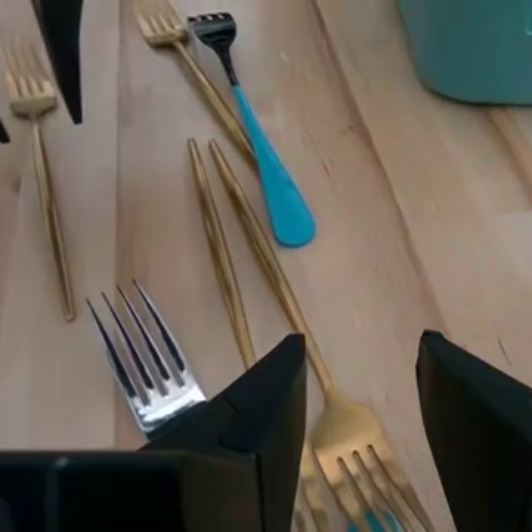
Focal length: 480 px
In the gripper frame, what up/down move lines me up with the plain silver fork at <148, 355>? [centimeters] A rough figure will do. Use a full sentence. The gripper's vertical error to the plain silver fork at <148, 355>, expressed in its own frame, is 4 cm down.
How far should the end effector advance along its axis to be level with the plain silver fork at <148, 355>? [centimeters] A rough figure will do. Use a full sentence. Measured along the approach axis, the fingertips are short of the plain silver fork at <148, 355> by 7 cm.
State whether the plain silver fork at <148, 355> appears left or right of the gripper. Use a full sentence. To center on the plain silver fork at <148, 355>, the arm must translate left.
